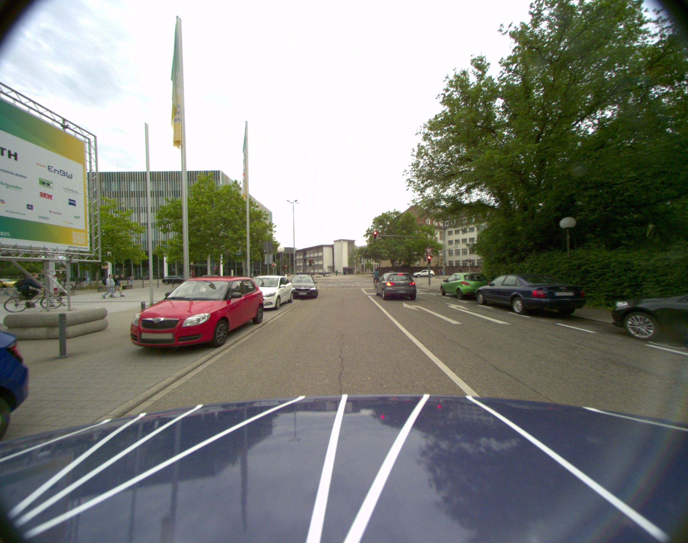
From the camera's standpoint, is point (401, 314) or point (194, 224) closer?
point (401, 314)

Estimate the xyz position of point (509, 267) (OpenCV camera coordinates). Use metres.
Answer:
(9.70, -0.40, 14.28)

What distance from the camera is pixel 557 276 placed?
11.0m

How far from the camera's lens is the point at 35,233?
215 inches

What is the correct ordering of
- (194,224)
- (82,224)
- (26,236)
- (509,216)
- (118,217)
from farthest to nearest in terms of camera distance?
(118,217)
(194,224)
(509,216)
(82,224)
(26,236)

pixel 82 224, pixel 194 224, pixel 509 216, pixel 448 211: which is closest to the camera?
pixel 82 224

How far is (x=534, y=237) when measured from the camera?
1360cm

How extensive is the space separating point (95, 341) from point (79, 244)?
260 cm

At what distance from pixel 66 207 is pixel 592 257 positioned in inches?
681

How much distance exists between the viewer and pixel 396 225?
57.1m

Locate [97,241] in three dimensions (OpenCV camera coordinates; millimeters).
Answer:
(-7051, -915, 6870)

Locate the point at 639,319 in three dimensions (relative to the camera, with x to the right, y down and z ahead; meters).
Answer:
(6.37, 0.99, 5.23)

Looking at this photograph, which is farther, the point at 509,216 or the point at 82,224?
the point at 509,216

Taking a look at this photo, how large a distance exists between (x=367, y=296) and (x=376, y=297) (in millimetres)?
788

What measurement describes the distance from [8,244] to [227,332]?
4752mm

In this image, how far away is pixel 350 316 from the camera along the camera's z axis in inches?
365

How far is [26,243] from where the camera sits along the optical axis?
5.32m

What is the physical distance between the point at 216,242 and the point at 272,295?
2193 cm

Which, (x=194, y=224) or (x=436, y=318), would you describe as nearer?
(x=436, y=318)

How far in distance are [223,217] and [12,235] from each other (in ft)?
65.8

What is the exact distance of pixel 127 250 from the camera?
2592 cm

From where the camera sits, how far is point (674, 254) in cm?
713

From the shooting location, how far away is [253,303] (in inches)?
281
